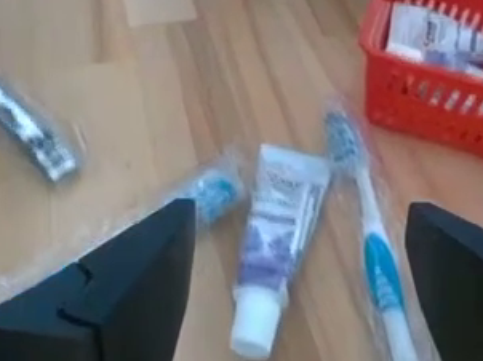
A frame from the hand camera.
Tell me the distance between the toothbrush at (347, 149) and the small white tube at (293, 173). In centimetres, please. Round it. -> 3cm
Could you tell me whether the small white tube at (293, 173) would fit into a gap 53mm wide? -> Yep
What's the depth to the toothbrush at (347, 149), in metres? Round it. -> 0.25m
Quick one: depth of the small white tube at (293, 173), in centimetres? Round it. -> 24cm
